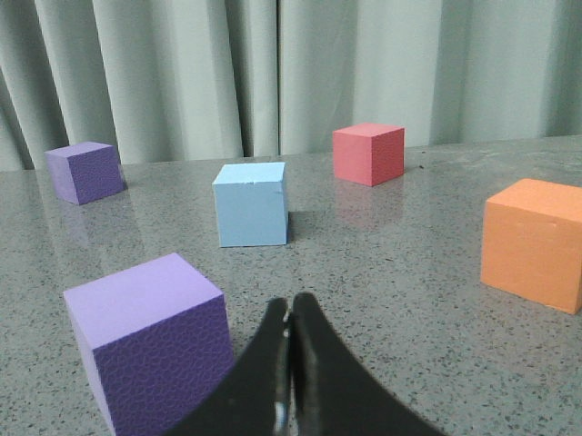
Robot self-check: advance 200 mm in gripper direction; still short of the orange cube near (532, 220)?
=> no
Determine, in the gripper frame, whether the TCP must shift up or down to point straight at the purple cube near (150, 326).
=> In the gripper frame, pointing straight at the purple cube near (150, 326) requires the gripper to move down.
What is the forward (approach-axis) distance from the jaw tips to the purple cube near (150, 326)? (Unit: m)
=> 0.067 m ahead.
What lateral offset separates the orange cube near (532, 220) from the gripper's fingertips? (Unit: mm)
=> 145 mm to the right to line up with the orange cube near (532, 220).
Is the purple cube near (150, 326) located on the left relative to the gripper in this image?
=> yes
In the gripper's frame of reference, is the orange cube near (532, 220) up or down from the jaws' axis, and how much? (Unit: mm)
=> The TCP, moving up or down in gripper coordinates to center on the orange cube near (532, 220), needs to go 33 mm down.
